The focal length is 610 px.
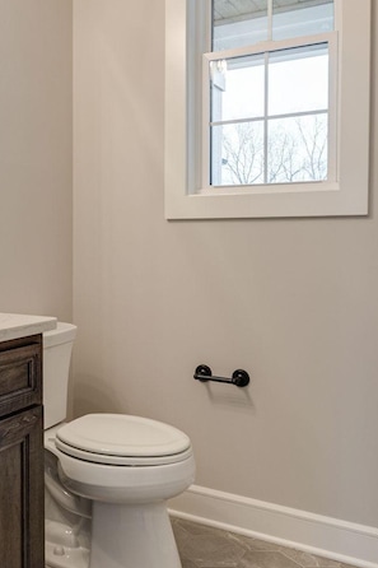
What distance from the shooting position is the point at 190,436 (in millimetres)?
2438

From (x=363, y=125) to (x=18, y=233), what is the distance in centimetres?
128

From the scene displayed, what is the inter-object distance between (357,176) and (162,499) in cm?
121

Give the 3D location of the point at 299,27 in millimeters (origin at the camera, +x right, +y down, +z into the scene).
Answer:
(400, -939, 2207)

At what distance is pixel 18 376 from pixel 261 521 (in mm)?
1271

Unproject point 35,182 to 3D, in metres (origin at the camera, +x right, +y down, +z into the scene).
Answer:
(-0.61, -0.40, 2.33)

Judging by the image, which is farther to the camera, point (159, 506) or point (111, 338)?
point (111, 338)

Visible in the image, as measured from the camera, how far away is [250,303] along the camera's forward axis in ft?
7.51

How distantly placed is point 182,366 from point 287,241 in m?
0.65

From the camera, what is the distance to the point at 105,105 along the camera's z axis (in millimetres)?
2493

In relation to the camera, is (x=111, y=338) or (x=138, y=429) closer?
(x=138, y=429)

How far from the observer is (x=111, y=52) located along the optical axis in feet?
8.07

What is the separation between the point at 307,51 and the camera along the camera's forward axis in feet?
7.18

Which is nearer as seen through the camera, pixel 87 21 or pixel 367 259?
pixel 367 259

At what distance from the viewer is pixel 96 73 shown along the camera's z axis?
2.50 meters

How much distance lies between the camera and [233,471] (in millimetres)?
2371

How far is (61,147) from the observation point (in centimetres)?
249

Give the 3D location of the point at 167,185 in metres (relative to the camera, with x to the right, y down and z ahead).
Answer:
(-0.09, -0.39, 2.38)

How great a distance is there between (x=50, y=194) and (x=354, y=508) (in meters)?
1.61

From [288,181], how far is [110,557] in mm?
1416

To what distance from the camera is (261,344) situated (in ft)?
7.49
